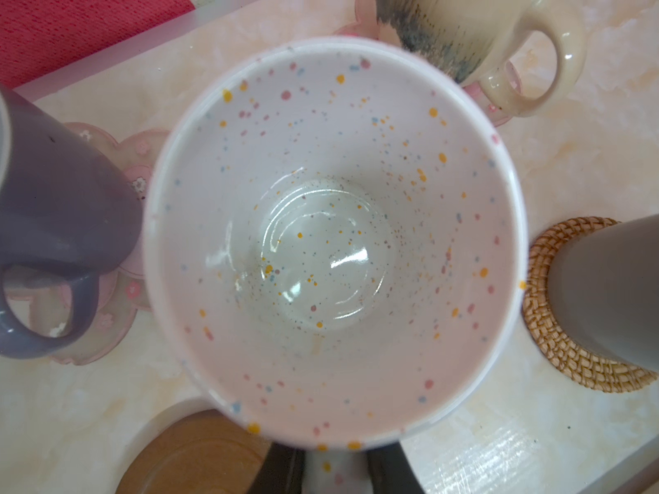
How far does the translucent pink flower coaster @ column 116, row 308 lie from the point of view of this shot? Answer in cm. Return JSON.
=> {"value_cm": 18.3}
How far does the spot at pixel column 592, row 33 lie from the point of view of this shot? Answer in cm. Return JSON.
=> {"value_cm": 21.8}
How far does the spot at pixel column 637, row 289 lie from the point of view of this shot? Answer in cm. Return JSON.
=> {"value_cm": 13.2}
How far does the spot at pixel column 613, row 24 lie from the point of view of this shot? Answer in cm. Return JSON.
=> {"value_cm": 22.0}
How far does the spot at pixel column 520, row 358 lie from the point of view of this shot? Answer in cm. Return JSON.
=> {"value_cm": 18.2}
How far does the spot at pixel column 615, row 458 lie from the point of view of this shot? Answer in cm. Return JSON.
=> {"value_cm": 17.3}
